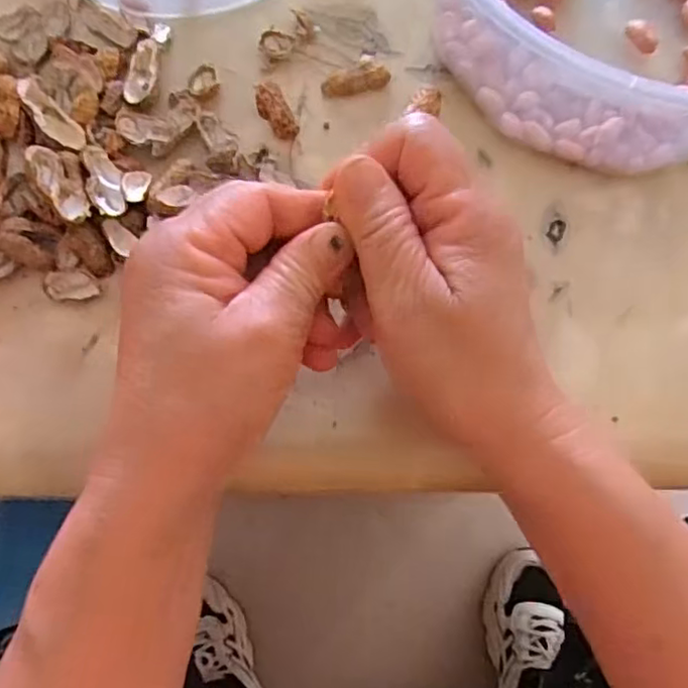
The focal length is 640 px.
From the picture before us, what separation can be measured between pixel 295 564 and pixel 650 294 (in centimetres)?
58.1

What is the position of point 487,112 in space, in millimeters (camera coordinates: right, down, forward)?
(68, -109, 301)

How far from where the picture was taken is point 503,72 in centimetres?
30.4

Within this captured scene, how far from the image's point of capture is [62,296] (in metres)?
0.279

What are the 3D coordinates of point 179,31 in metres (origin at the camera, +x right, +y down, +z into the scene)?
(-0.081, -0.154, 0.315)

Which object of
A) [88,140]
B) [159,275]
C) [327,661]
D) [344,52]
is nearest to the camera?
[159,275]

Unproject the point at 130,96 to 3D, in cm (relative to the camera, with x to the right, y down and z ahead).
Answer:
(-9.9, -11.5, 29.7)

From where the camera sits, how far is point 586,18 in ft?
1.039

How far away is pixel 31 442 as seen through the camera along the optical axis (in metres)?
0.274

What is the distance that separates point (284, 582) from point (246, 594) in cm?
4.6

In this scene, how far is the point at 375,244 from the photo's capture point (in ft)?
0.667

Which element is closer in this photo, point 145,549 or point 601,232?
point 145,549

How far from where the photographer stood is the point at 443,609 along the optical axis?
0.722 meters

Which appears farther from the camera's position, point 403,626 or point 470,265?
point 403,626

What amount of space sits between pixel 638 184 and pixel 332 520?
0.571 m

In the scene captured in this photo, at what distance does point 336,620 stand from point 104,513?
2.006ft

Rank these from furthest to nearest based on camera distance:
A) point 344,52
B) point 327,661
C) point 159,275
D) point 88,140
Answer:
point 327,661, point 344,52, point 88,140, point 159,275

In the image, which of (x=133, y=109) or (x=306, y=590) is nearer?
(x=133, y=109)

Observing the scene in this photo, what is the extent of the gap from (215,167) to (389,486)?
0.530 feet

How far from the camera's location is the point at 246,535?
753 millimetres

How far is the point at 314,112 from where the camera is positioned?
30.7cm

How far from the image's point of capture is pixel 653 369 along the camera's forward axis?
0.277 meters

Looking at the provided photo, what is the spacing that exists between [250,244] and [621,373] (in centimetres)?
17.2
